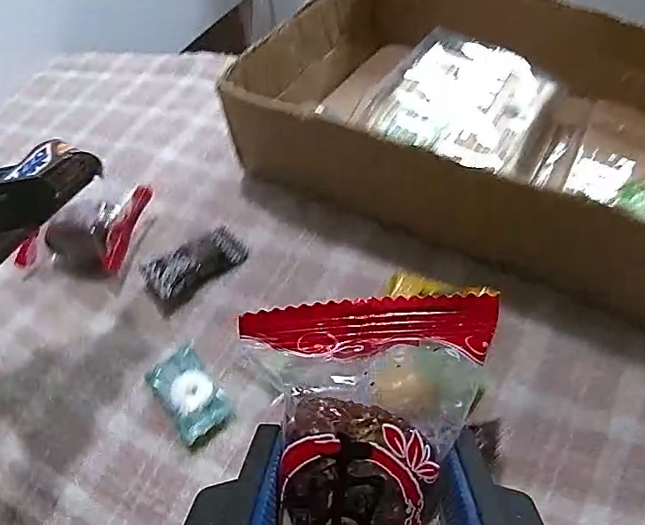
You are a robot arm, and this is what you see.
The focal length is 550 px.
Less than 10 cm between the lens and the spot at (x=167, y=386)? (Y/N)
N
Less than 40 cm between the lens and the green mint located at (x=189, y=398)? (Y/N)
Y
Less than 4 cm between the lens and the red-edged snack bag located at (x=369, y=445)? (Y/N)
N
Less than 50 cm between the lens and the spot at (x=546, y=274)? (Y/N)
Y
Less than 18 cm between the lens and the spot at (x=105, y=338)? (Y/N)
N
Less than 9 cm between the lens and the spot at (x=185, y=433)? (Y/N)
N
